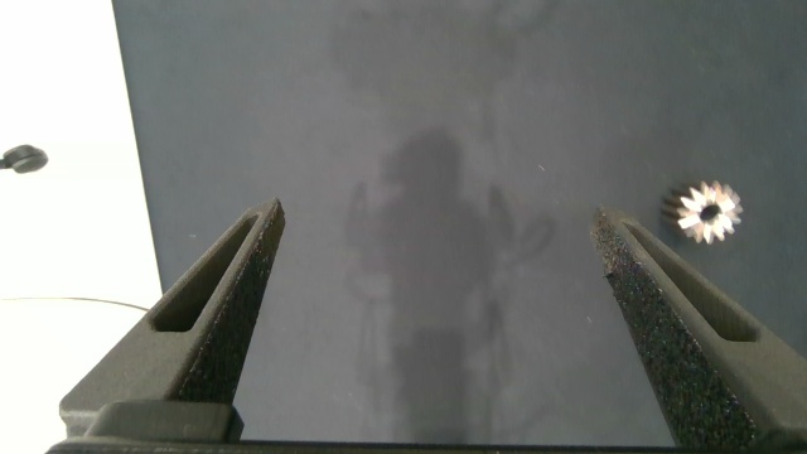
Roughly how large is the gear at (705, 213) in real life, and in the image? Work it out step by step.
Actual size ≈ 4.3 cm
Edges: (683, 231), (734, 192)
Size in pixels = √((734 − 683)² + (231 − 192)²) = 64 px
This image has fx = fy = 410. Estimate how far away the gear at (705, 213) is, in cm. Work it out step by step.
Distance = focal length × actual size ÷ size in pixels = 410 × 4.3 ÷ 64 = 27.5 cm
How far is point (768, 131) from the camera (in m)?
0.30
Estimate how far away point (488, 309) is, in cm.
34.4
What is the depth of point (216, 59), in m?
0.31
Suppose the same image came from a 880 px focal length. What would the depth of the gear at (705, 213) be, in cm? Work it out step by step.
Distance = focal length × actual size ÷ size in pixels = 880 × 4.3 ÷ 64 = 59.1 cm
